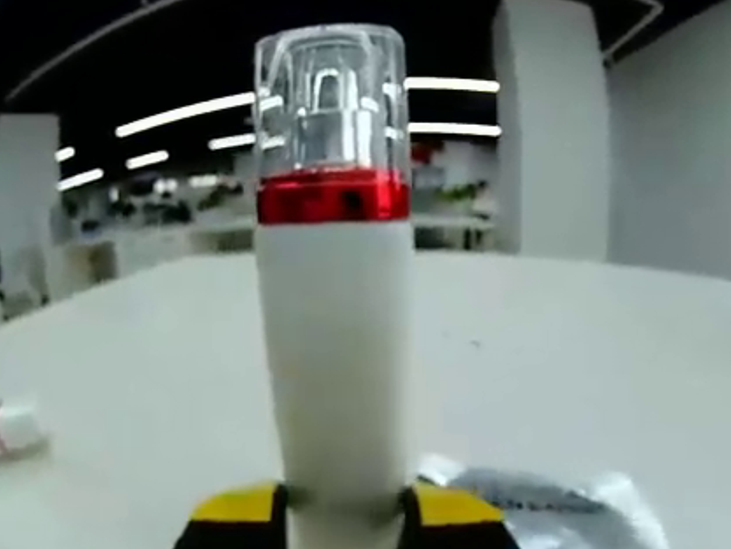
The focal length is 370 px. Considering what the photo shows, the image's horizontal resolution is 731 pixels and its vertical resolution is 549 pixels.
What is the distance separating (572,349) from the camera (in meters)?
0.30

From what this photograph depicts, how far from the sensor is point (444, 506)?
8.5 centimetres

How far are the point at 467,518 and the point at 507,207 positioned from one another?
2826 mm

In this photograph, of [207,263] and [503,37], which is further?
[503,37]

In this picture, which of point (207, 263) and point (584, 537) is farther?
point (207, 263)

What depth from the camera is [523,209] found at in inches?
92.73

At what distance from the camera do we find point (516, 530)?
0.365 ft

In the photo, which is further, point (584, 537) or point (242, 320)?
point (242, 320)

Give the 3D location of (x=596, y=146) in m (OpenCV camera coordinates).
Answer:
(1.624, -0.957, 2.161)

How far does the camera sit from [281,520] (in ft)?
0.26

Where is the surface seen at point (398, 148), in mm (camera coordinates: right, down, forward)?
(8, -29, 82)

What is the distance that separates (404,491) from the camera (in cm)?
9.9

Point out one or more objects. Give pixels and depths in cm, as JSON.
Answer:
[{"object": "pump bottle", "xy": [333, 342], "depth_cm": 8.3}, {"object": "foil packet", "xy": [549, 509], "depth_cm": 12.0}, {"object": "desk", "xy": [621, 377], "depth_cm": 23.7}]

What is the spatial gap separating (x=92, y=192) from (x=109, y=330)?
4.56 metres

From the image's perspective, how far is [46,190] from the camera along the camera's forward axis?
2.96 meters

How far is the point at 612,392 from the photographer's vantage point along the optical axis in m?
0.22

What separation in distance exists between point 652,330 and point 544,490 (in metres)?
0.33

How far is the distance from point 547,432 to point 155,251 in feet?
9.48
